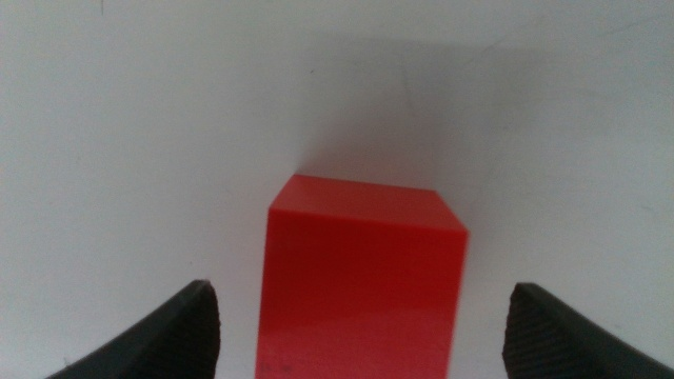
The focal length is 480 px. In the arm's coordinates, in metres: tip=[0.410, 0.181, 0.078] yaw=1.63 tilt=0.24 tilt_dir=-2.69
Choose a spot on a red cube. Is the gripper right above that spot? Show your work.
Red cube: pixel (360, 276)
Going straight down, the gripper lands at: (364, 310)
Error right in the picture ≈ 0.000 m
Error up in the picture ≈ 0.009 m
Picture right, in the arm's axes = (cos(yaw), sin(yaw)) = (cos(1.63), sin(1.63)) = (-0.059, 0.998)
Picture up, in the arm's axes = (-sin(yaw), cos(yaw)) = (-0.998, -0.059)
Move = error right × picture right + error up × picture up = 0.000 × (-0.059, 0.998) + 0.009 × (-0.998, -0.059) = (-0.009, -0.001) m
Target = tip + move = (0.410, 0.181) + (-0.009, -0.001) = (0.401, 0.180) m
Length of the move = √((-0.009)² + (-0.001)²) = 0.009 m
Lined up (within 0.02 m)? 0.009 < 0.02, so yes
